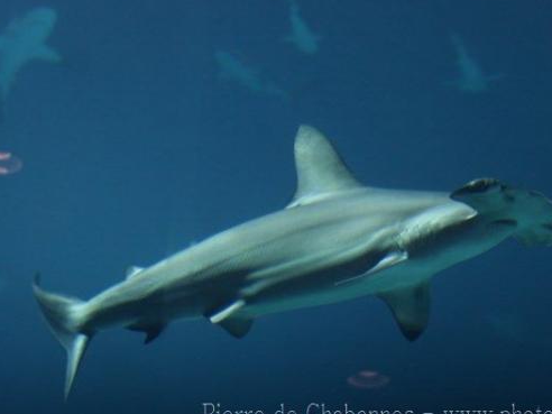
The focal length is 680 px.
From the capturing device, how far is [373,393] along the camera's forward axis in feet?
49.3

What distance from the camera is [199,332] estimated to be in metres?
18.1

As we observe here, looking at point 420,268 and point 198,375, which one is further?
point 198,375

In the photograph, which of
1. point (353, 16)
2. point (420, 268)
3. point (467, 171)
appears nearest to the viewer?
point (420, 268)

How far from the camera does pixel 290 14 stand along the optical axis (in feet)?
38.3

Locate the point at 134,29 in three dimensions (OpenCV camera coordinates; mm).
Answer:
(-2520, -3150, 12189)

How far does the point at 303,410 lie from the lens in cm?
1427

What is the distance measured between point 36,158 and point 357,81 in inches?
300

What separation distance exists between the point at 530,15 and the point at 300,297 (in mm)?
8318

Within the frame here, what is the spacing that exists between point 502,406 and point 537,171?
18.6ft

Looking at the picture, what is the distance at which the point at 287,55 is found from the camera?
1289 centimetres

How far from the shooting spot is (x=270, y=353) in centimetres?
1753

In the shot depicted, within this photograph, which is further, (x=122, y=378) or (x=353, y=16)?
(x=122, y=378)

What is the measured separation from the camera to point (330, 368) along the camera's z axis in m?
16.0

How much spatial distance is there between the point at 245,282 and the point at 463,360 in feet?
42.2

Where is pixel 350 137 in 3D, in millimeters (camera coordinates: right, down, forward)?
(1655, -1543, 15070)

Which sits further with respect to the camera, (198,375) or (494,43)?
(198,375)

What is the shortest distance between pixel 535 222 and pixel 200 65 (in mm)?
9701

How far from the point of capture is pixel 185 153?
15.7 m

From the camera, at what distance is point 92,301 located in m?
5.57

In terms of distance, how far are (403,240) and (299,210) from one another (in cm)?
98

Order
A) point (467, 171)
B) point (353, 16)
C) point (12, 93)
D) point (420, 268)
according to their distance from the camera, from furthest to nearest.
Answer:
point (467, 171) → point (12, 93) → point (353, 16) → point (420, 268)

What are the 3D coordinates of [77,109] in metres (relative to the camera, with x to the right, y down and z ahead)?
(-4.11, -2.03, 14.29)
